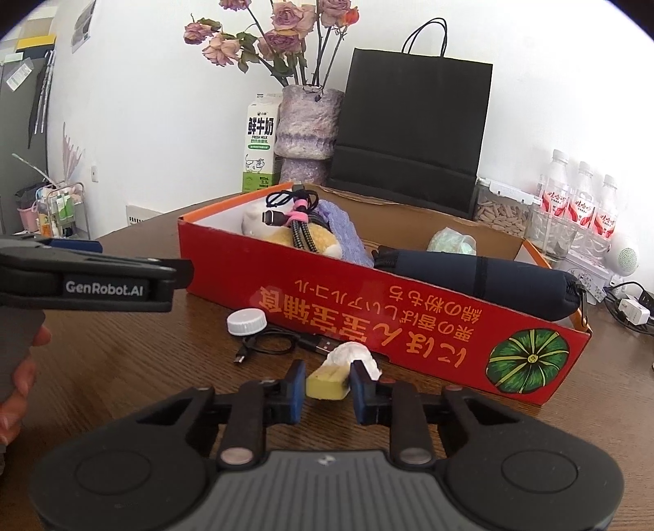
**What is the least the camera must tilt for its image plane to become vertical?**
24 degrees.

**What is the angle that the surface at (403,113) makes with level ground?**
86 degrees.

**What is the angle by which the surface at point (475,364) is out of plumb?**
4 degrees.

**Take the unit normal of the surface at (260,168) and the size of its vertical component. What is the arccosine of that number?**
89 degrees.

